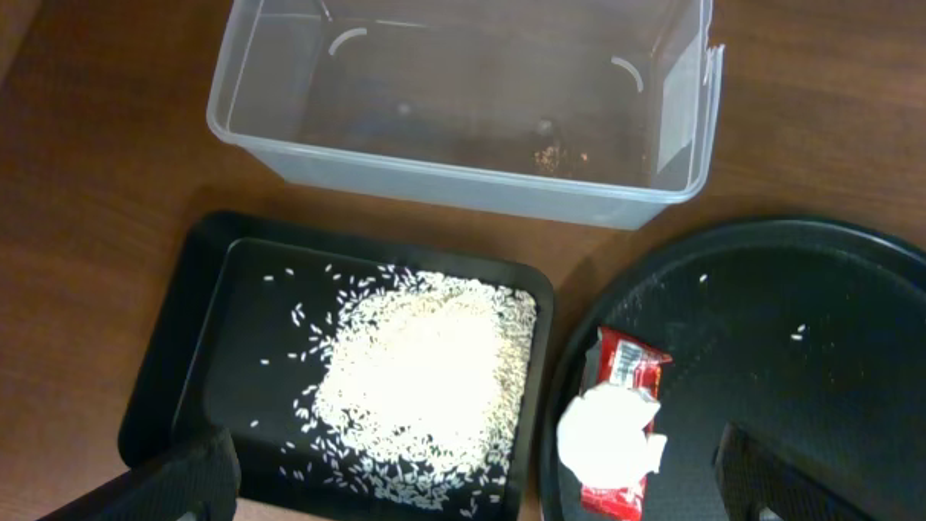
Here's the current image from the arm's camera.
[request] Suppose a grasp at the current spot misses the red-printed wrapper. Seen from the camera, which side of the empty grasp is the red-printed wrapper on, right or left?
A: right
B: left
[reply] A
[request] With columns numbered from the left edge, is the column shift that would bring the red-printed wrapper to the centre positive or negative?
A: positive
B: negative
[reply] B
